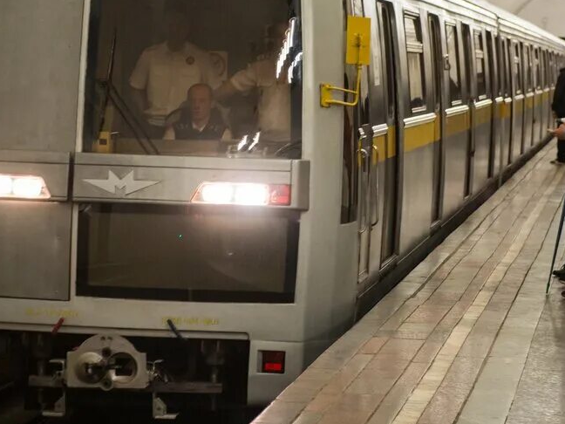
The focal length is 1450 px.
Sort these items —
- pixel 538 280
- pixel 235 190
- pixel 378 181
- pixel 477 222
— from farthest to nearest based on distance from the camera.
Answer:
pixel 477 222, pixel 538 280, pixel 378 181, pixel 235 190

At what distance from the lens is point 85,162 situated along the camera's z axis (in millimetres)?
7130

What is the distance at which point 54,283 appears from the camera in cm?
718

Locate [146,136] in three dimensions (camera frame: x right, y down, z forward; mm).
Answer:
(-671, -374, 7187)

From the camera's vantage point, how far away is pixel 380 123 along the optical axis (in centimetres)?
911

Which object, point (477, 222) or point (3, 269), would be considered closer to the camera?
point (3, 269)

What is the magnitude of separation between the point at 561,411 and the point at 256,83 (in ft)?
7.18

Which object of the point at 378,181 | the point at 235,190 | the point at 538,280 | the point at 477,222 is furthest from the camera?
the point at 477,222

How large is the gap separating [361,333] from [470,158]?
7436 millimetres

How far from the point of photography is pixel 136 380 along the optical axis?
280 inches

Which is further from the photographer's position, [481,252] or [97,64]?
[481,252]

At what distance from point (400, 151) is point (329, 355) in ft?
9.05

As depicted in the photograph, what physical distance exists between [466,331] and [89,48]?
2822mm

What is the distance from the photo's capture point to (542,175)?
22616 millimetres

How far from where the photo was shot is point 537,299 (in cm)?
997

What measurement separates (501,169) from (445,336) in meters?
12.6

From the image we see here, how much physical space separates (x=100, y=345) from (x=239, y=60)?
1.57 metres

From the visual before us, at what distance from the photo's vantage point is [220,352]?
7235 millimetres

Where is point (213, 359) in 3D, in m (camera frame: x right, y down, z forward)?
(-0.34, 0.73, 7.22)

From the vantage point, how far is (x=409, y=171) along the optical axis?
34.5ft

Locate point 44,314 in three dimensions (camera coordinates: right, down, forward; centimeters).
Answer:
(-117, 50, 718)

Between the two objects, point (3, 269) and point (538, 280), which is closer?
point (3, 269)

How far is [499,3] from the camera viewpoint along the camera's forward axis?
46.8 meters
